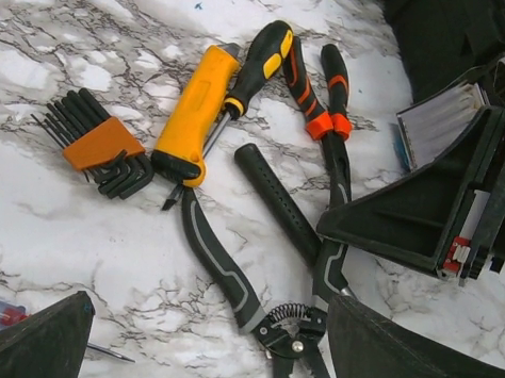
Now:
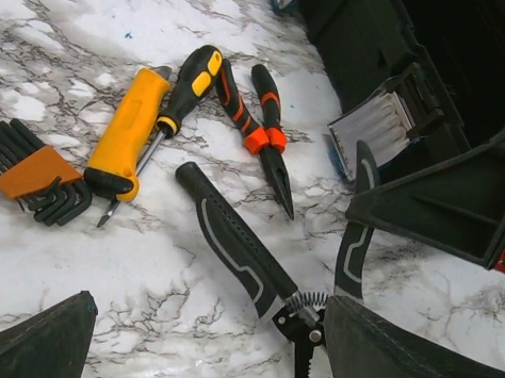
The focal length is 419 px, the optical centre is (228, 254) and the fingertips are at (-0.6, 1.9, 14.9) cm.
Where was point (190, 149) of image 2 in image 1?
[251, 130]
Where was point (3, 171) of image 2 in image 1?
[71, 142]
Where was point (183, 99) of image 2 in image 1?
[252, 81]
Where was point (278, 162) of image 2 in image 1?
[341, 150]
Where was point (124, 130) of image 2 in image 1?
[192, 112]
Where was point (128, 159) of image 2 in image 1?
[196, 143]
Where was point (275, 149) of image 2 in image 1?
[338, 136]
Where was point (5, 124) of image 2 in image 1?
[74, 93]
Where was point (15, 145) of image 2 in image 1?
[83, 115]
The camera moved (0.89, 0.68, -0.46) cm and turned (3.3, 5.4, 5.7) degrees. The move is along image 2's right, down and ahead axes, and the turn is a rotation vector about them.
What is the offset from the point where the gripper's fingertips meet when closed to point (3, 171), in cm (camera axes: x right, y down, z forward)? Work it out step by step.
Same point in image 1: (71, 142)
Lens distortion: small, but the parallax is too slight for a reliable depth
Estimated depth ≈ 25.3 cm
Right of the camera = (x - centre x) * depth / focal length = (3 - 228) * 25.3 / 419 = -13.6 cm
Down from the camera = (y - centre y) * depth / focal length = (171 - 254) * 25.3 / 419 = -5.0 cm
From the fingertips = (right, down, depth) - fingertips = (-13.6, -5.0, 25.3) - (-0.6, 1.9, 14.9) = (-13.0, -6.9, 10.4) cm
If I closed now, would that point be between the fingertips? no
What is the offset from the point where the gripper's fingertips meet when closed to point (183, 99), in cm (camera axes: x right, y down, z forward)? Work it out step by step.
Same point in image 1: (252, 81)
Lens distortion: small, but the parallax is too slight for a reliable depth
Estimated depth ≈ 32.8 cm
Right of the camera = (x - centre x) * depth / focal length = (183 - 228) * 32.8 / 419 = -3.5 cm
Down from the camera = (y - centre y) * depth / focal length = (99 - 254) * 32.8 / 419 = -12.1 cm
From the fingertips = (right, down, depth) - fingertips = (-3.5, -12.1, 32.8) - (-0.6, 1.9, 14.9) = (-2.9, -14.0, 17.9) cm
If I closed now, would that point be between the fingertips? no
